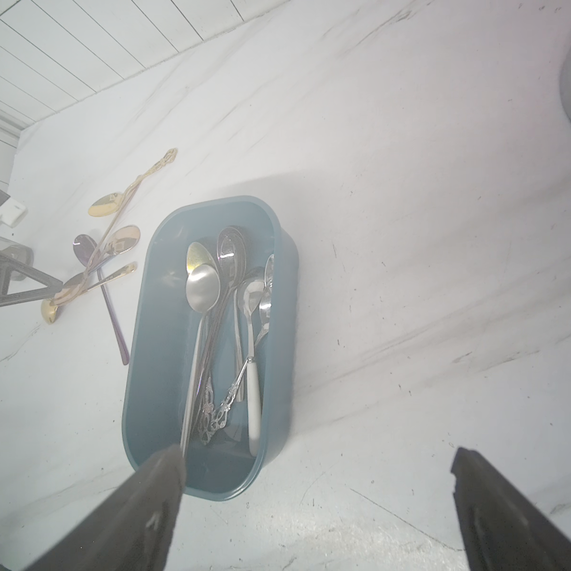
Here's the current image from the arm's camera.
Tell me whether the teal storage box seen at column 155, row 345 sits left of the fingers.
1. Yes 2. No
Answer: 1.
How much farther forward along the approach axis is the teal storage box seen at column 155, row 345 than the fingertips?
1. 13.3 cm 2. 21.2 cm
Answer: 2.
